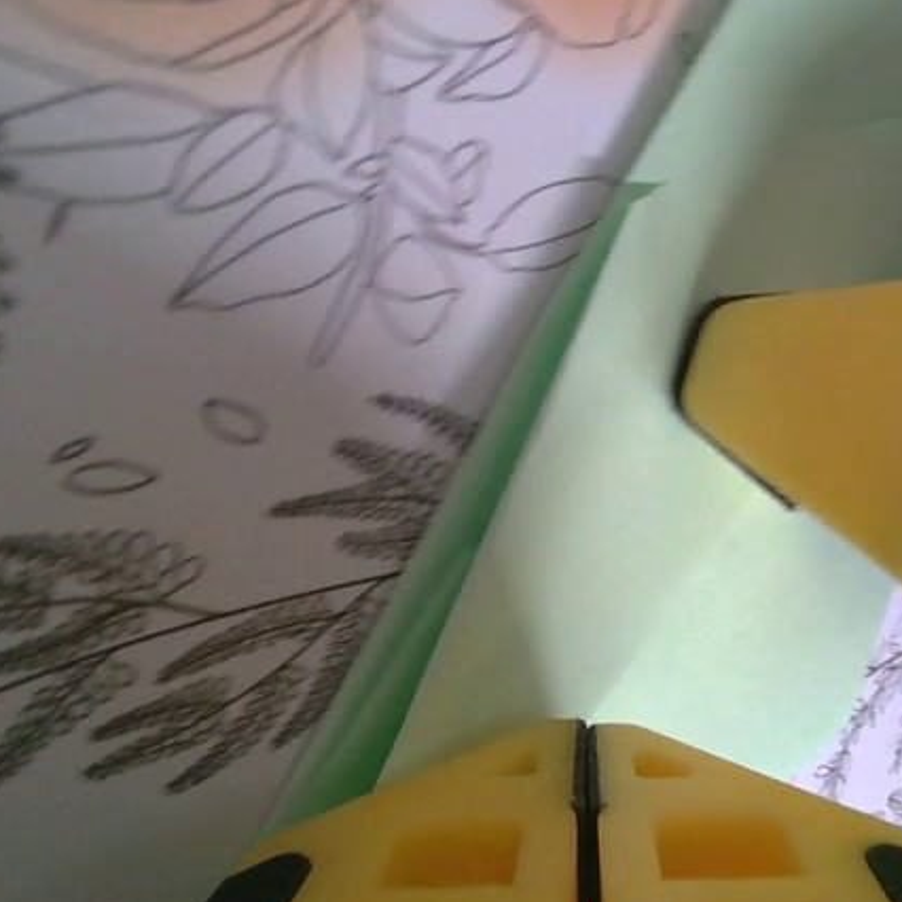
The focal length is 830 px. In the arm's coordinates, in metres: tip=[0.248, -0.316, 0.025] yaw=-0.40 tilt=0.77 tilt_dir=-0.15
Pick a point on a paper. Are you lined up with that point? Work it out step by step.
Paper: pixel (606, 564)
Where the gripper would land if lowered vertically: (528, 723)
Error right in the image: about 0.012 m
Error up in the image: about 0.017 m
Image right, in the arm's axes = (cos(yaw), sin(yaw)) = (cos(-0.40), sin(-0.40)) = (0.921, -0.389)
Image up, in the arm's axes = (-sin(yaw), cos(yaw)) = (0.389, 0.921)
Move = error right * image right + error up * image up = 0.012 * (0.921, -0.389) + 0.017 * (0.389, 0.921) = (0.018, 0.011) m
New position = tip + move = (0.248, -0.316) + (0.018, 0.011) = (0.266, -0.305) m
Distance to move = sqrt(0.018^2 + 0.011^2) = 0.021 m
Lined up (within 0.02 m)? 0.021 >= 0.02, so no
